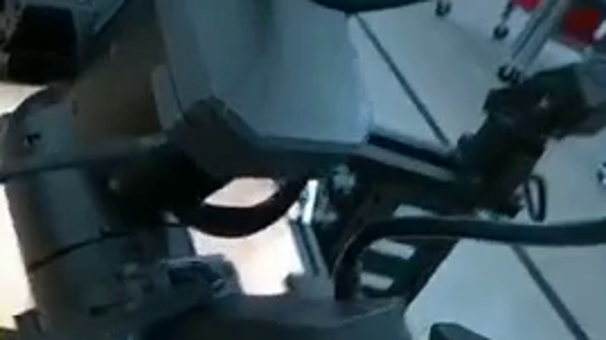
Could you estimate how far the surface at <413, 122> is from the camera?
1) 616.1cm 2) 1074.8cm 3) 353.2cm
3
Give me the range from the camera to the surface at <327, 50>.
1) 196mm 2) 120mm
1
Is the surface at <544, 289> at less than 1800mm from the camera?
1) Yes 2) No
2
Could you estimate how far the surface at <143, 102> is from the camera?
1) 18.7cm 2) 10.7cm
1
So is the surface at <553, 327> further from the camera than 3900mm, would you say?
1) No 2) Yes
1
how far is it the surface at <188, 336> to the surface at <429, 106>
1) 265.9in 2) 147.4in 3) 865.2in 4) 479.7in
2
